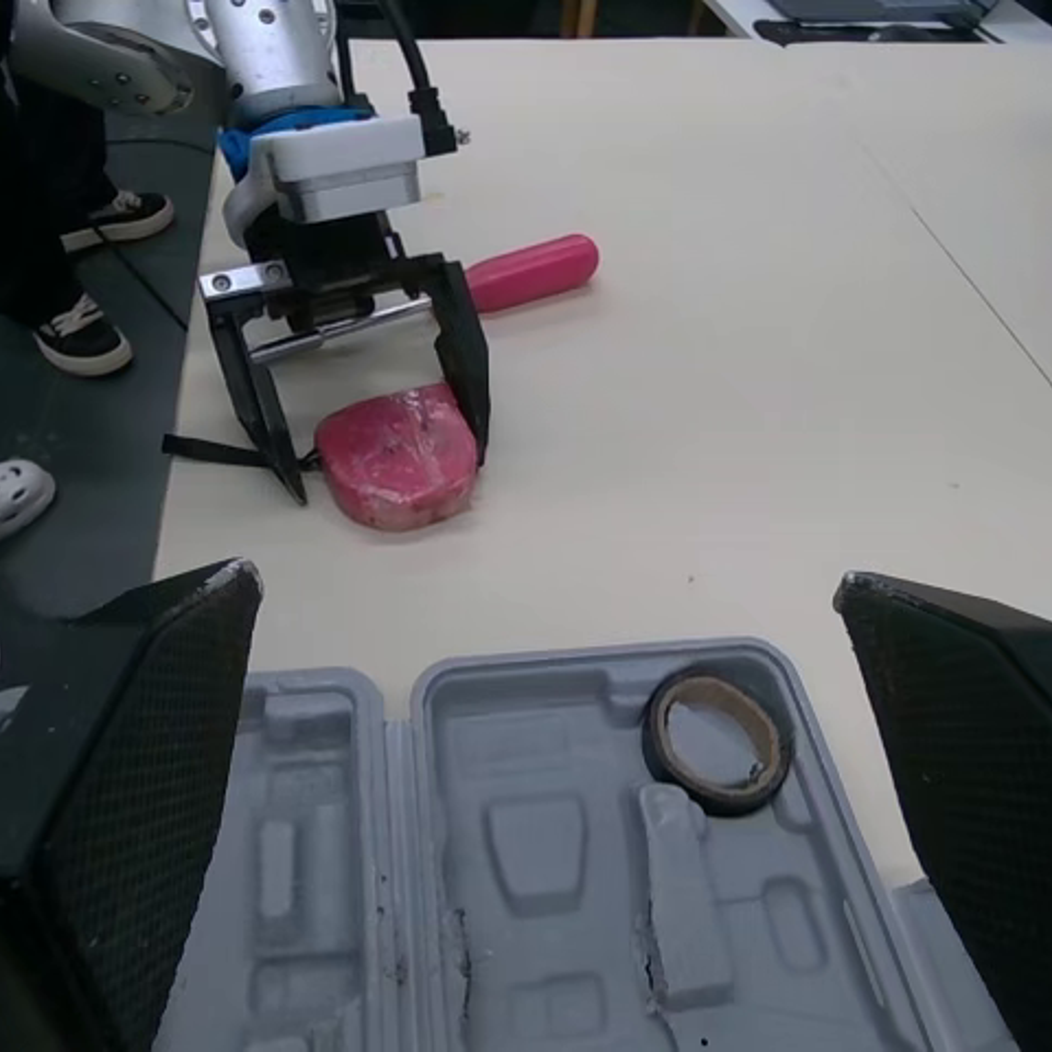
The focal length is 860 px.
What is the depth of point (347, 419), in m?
0.32
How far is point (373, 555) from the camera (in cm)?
31.1
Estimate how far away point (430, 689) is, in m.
0.25
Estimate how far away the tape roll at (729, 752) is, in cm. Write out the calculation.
Physical span: about 4.3 cm
Endpoints: (647, 712), (782, 779)
Apparent span = sqrt((782 - 647)^2 + (779 - 712)^2) = 151 px
Depth = focal length * physical span / apparent span = 860 * 4.3 / 151 = 24.5 cm
